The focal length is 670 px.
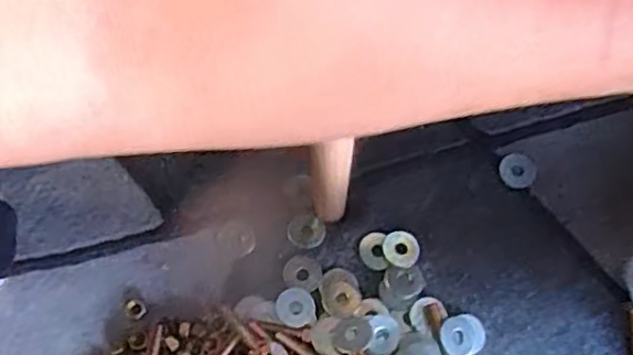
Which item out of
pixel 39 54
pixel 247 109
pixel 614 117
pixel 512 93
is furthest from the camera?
pixel 614 117

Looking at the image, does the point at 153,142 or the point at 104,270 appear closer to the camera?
the point at 153,142

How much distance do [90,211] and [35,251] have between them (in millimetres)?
42

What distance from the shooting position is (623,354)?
0.415m

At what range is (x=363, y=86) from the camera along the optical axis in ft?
0.633

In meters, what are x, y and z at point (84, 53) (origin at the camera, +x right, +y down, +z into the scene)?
(-0.053, -0.028, 0.154)

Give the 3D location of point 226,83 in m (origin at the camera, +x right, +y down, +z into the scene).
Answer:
(-0.023, -0.025, 0.175)

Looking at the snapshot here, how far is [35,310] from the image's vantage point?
0.418 m

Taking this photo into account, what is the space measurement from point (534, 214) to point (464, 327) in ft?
0.307

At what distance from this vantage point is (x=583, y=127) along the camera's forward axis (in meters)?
0.476

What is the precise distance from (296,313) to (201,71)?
0.273 meters

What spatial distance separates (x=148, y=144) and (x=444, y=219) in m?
0.289

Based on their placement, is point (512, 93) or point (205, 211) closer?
point (512, 93)

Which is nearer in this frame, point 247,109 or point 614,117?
point 247,109

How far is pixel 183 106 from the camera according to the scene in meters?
0.177

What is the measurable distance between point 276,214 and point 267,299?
58 millimetres

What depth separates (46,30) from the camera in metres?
0.145

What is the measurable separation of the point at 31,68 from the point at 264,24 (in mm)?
55

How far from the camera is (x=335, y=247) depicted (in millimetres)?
439

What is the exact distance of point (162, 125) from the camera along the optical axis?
182 millimetres

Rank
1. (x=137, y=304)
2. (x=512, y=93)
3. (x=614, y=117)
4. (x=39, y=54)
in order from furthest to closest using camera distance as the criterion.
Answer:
1. (x=614, y=117)
2. (x=137, y=304)
3. (x=512, y=93)
4. (x=39, y=54)

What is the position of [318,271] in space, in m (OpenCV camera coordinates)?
(0.001, 0.061, 0.433)

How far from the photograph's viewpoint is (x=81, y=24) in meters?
0.149
